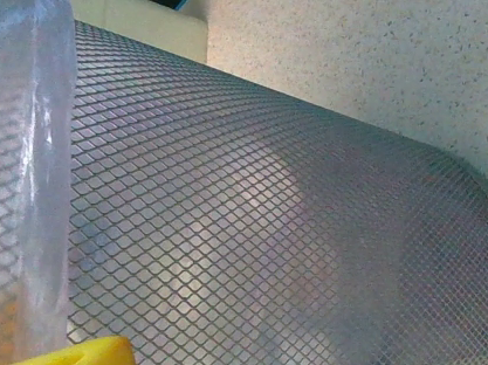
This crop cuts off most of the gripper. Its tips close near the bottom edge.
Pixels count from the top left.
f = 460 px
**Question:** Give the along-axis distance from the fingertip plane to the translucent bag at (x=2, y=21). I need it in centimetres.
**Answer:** Close to 5.7 cm.

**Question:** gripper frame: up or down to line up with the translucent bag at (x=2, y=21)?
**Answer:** Shift up.

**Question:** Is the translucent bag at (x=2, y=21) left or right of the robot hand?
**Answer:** Left, judging by the image.

